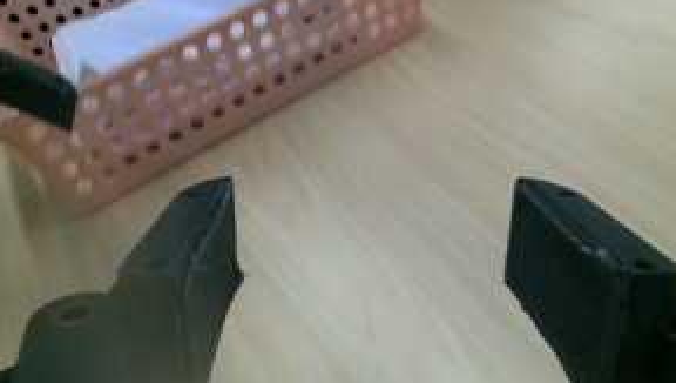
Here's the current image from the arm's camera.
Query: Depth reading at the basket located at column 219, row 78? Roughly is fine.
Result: 30 cm
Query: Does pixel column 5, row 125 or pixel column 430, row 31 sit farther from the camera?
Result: pixel column 430, row 31
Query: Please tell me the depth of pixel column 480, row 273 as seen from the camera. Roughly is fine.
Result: 24 cm
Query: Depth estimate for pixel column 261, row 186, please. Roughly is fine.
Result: 30 cm
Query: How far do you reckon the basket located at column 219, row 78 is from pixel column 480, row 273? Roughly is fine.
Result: 18 cm
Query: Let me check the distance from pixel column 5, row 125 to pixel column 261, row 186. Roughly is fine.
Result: 14 cm
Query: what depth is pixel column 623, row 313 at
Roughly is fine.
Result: 7 cm
